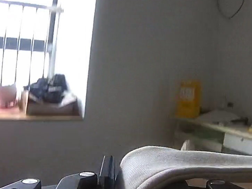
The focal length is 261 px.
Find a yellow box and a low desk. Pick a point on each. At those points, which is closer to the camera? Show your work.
Yellow box: at (187, 97), depth ≈ 181.5 cm
Low desk: at (231, 130), depth ≈ 151.7 cm
Compare the depths: 151.7 < 181.5
Closer: low desk
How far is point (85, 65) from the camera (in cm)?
159.5
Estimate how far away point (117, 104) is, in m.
1.714
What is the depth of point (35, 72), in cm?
212.1
